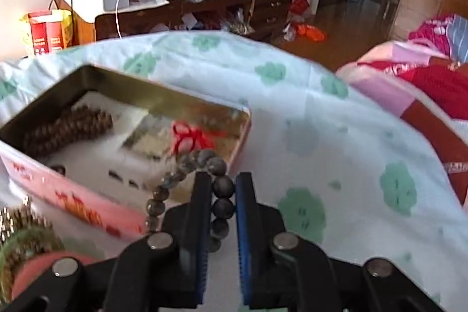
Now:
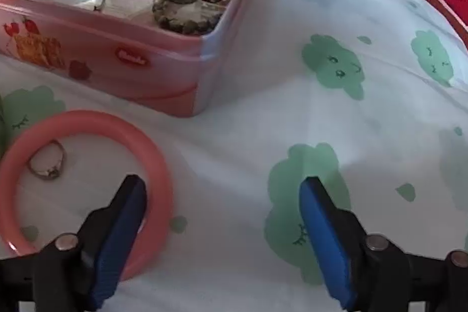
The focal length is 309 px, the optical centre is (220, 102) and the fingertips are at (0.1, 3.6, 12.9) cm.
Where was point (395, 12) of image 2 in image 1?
[370, 148]
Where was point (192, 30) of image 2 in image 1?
[193, 200]
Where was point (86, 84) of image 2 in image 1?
[119, 239]
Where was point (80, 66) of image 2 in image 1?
[114, 229]
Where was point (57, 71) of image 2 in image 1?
[97, 227]
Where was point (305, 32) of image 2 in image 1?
[283, 186]
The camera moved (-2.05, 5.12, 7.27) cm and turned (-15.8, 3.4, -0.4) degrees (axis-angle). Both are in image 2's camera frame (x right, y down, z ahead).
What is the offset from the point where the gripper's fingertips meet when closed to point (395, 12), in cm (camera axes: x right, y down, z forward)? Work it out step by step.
Match in image 1: (370, 148)
Lens distortion: too large to triangulate
Depth ≈ 25.9 cm
Right of the camera ≈ 17.2 cm
Down from the camera ≈ -8.9 cm
From the fingertips = (right, down, depth) - fingertips = (17.2, -8.9, 25.9) - (0.1, 3.6, 12.9) = (17.1, -12.5, 13.0) cm
Between the fingers? no
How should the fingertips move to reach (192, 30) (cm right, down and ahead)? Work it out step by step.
Match in image 1: (193, 200)
Lens distortion: small
Without the rotation = (193, 200) rotated by (15.8, -3.4, 0.4) degrees = (176, 112)
Disparity in y = 112 - 30 = 82 px
Pixels from centre = 112 - 102 = 10 px
Depth = (focal length * move down - pixels from centre * move ahead) / disparity = (309 * 5.12 - 10 * 7.27) / 82 = (1582.08 - 72.7) / 82 = 1509.38 / 82 = 18.4 cm
Right of the camera = (x - centre x) * depth / focal length = (192 - 220) * 18.4 / 309 = -1.7 cm
Down from the camera = (y - centre y) * depth / focal length = (30 - 102) * 18.4 / 309 = -4.3 cm
From the fingertips = (right, down, depth) - fingertips = (-1.7, -4.3, 18.4) - (0.1, 3.6, 12.9) = (-1.8, -7.9, 5.5) cm
Between the fingers? no
